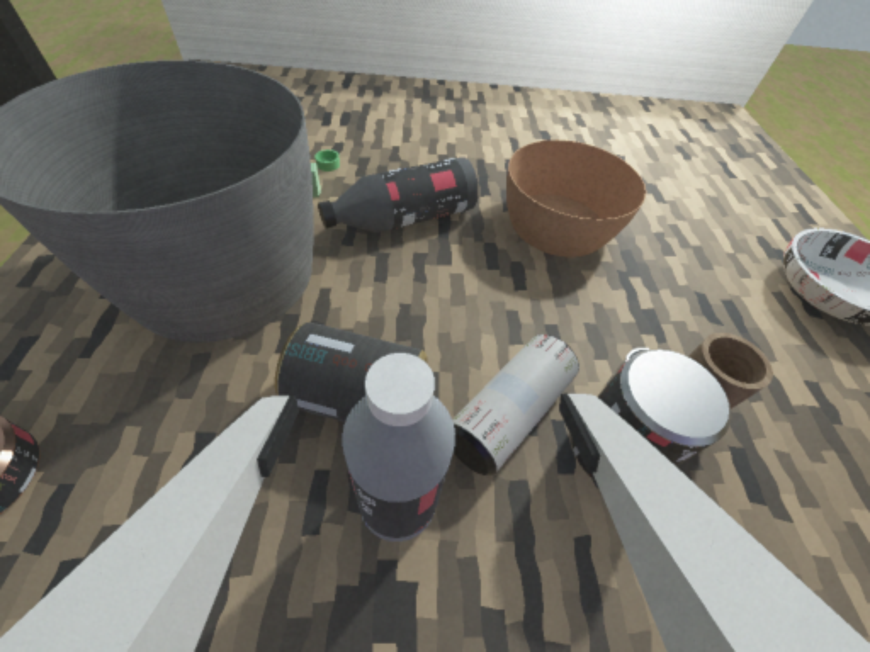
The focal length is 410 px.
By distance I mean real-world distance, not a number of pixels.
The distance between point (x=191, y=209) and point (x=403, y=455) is 21.9 cm.
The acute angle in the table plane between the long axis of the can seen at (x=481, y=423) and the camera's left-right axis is 47°.
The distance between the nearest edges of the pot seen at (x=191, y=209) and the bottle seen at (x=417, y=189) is 1.6 cm.
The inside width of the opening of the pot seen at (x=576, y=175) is 16.4 cm.
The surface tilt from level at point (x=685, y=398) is 0°.
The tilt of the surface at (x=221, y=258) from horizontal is 84°.
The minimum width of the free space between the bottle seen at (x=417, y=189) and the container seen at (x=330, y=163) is 10.3 cm.
